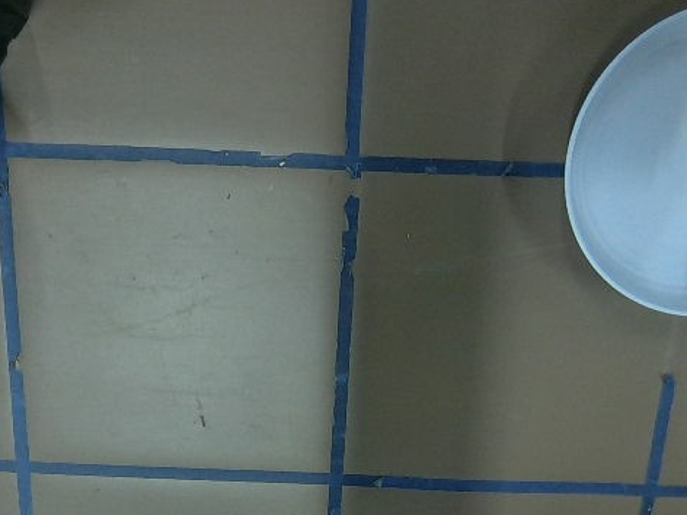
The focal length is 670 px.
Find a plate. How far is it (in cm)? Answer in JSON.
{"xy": [652, 230], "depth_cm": 46.3}
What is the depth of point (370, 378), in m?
0.503
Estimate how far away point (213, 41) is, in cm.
44.2
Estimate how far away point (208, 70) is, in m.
0.447
